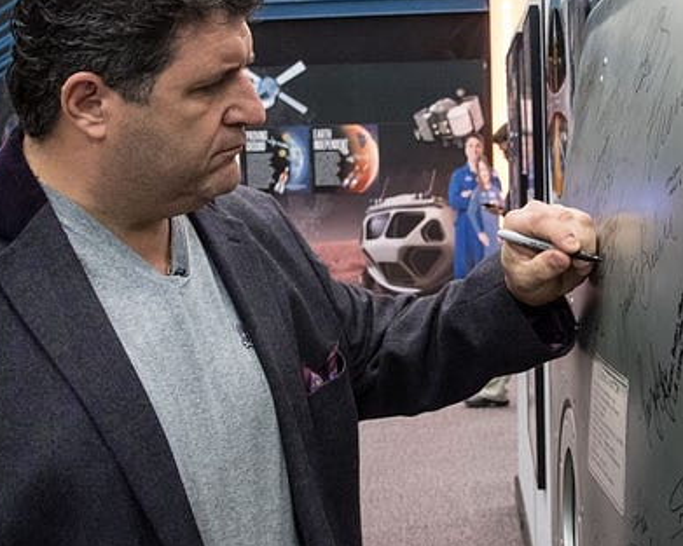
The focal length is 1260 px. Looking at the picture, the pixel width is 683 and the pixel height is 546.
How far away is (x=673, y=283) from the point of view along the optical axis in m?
0.95

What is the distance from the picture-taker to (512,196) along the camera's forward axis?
4404 millimetres

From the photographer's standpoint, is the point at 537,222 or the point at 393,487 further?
the point at 393,487

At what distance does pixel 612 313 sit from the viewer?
122 centimetres

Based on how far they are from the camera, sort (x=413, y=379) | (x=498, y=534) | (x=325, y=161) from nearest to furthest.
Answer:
1. (x=413, y=379)
2. (x=498, y=534)
3. (x=325, y=161)

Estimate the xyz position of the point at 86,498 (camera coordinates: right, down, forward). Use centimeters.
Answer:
(-25, 22, 121)

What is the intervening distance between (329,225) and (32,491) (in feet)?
25.5

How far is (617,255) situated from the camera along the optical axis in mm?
1194

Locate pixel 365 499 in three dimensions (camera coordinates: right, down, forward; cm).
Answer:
(10, 95, 529)

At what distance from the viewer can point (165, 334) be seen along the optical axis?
4.34 feet

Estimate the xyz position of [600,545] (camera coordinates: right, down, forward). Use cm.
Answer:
(25, 27, 128)

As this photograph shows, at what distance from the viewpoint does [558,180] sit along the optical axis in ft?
8.06

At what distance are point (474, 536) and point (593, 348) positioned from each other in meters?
3.55

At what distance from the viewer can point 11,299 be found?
1.23 metres

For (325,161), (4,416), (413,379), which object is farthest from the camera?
(325,161)

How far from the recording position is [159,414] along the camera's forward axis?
1278mm

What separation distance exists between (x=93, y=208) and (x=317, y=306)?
358mm

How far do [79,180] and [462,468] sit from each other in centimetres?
464

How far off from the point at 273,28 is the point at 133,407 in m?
7.52

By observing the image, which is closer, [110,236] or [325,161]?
[110,236]

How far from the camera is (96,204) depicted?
132 cm

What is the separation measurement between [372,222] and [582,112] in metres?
7.42

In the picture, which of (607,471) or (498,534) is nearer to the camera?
(607,471)
